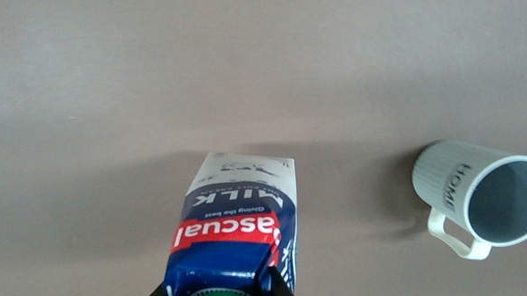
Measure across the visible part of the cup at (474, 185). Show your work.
Real size ≈ 10.9 cm
Edge pixels: (474, 144), (474, 259)
Apparent size = 259 − 144 = 115 px
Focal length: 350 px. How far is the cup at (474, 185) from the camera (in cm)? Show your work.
Depth = focal length × real size ÷ apparent size = 350 × 10.9 ÷ 115 = 33.2 cm
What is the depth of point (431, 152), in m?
0.376
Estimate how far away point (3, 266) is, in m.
0.392
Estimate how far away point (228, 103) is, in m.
0.365
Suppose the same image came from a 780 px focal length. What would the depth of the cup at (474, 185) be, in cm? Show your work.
Depth = focal length × real size ÷ apparent size = 780 × 10.9 ÷ 115 = 73.9 cm
